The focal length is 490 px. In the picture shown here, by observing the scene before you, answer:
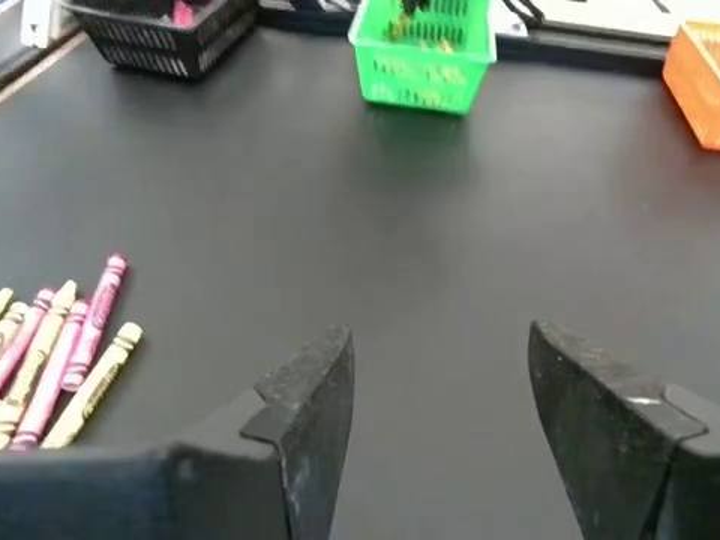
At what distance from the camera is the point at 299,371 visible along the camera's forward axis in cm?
8.2

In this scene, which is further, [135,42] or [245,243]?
[135,42]

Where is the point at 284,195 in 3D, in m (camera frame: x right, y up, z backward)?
(-0.050, 0.050, -0.332)

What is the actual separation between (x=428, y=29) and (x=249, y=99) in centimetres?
19.6

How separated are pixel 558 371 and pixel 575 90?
449 millimetres

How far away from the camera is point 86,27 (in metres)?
0.403

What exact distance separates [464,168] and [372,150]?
2.79 inches

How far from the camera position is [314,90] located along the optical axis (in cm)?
43.1

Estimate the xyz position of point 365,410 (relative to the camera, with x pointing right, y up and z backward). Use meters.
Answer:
(0.003, -0.065, -0.228)

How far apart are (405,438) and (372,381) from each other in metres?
0.032

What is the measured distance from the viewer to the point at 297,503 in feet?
0.213

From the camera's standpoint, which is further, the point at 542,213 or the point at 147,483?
the point at 542,213

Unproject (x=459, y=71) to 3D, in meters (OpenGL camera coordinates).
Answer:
(0.077, 0.154, -0.369)

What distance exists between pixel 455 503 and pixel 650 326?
0.510ft

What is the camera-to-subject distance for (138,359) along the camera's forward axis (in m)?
0.244

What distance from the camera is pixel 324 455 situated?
0.078m

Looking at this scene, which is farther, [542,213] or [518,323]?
[542,213]

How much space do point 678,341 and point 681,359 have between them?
0.041 ft

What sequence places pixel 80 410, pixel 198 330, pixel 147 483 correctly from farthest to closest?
pixel 198 330
pixel 80 410
pixel 147 483

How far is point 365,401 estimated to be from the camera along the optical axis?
231mm

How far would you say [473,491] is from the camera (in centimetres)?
20.4

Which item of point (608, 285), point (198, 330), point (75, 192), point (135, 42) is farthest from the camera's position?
point (135, 42)

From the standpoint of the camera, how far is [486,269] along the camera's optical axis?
292 millimetres
